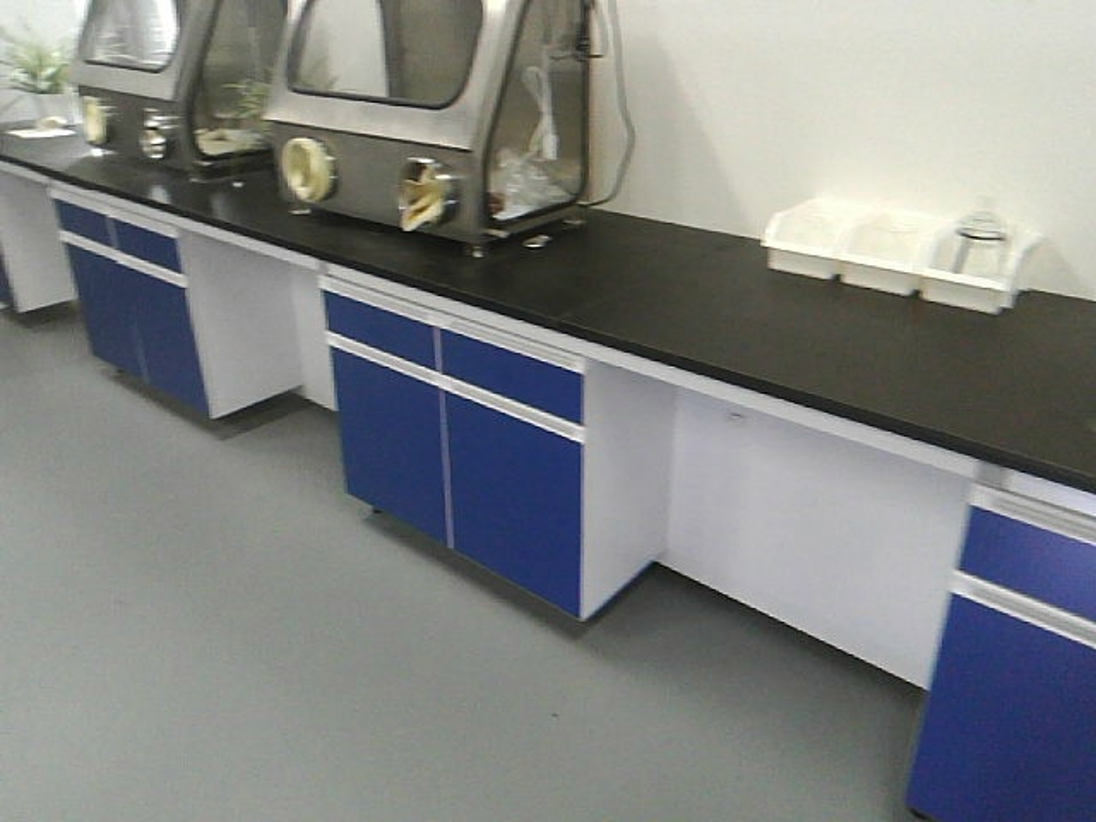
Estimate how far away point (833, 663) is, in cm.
183.9
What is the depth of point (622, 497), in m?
1.796
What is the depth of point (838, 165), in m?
1.851
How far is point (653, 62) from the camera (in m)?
2.058
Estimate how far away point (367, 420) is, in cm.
206.4
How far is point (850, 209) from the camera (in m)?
1.853
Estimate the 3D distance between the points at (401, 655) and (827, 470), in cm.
100.5
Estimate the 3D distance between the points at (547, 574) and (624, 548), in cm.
18.4
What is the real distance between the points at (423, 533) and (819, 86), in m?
1.367
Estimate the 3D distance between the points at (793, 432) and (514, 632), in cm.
77.4
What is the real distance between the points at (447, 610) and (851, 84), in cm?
147.4
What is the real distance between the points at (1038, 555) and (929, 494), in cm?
46.0
